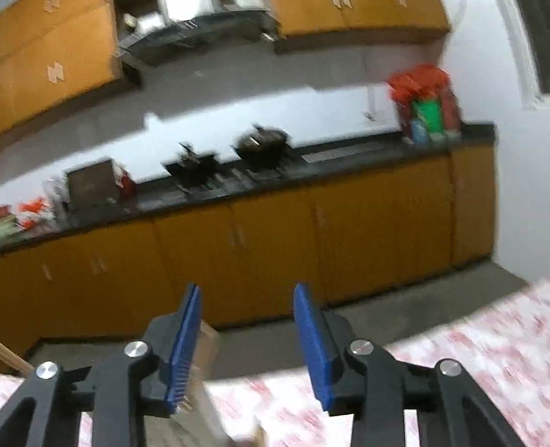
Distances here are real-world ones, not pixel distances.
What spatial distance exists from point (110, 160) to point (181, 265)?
3.145 feet

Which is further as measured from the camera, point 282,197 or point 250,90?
point 250,90

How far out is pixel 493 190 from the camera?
1.47 meters

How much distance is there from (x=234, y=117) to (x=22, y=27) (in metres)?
1.66

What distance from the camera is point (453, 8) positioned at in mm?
1287

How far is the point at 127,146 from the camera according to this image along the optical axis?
1802 millimetres

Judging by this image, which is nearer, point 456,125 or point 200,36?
point 200,36

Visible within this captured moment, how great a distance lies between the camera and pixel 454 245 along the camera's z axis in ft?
5.04

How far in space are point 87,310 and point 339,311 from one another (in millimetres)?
1433

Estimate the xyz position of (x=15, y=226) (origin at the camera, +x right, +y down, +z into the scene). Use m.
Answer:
(-1.967, 0.039, 1.709)

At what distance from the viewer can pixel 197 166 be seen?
1.50m

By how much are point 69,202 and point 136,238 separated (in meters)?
0.88

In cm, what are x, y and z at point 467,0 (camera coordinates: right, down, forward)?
(115.6, -125.7, 113.3)

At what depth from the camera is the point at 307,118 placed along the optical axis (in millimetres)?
1854

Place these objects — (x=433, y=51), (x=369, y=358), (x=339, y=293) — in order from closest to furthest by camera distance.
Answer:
(x=369, y=358) < (x=339, y=293) < (x=433, y=51)

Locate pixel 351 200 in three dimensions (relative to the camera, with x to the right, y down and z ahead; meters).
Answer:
(0.366, -0.109, 1.420)

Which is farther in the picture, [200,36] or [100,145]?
[100,145]

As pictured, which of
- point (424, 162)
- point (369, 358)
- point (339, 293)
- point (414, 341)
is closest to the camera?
point (369, 358)

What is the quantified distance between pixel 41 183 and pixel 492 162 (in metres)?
3.04

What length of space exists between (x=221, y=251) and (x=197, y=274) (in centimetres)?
17.2

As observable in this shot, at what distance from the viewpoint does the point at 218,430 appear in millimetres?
270

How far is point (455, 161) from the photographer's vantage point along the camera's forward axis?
1.41 metres

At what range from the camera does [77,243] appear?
1.37 meters
